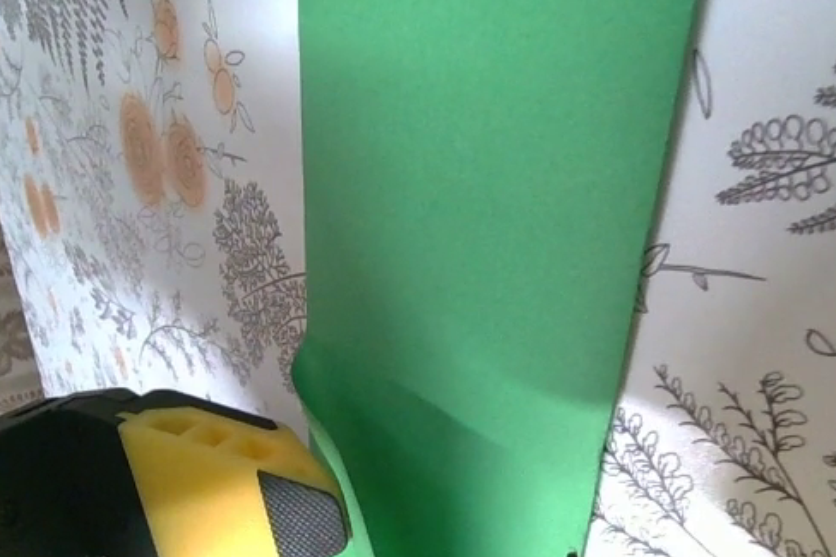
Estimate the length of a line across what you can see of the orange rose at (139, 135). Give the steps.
Actual span ≈ 4.0 cm
Endpoints: (133, 92), (150, 206)
Span in pixels = √((150 − 133)² + (206 − 92)²) = 115 px
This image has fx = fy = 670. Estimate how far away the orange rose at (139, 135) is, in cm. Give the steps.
Distance = focal length × actual span / span in pixels = 670 × 4.0 / 115 = 23.3 cm
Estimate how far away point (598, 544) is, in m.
0.12
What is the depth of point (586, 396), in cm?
11.3
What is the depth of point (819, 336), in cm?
8.2
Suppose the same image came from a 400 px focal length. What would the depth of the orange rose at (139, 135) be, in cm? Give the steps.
Distance = focal length × actual span / span in pixels = 400 × 4.0 / 115 = 13.9 cm
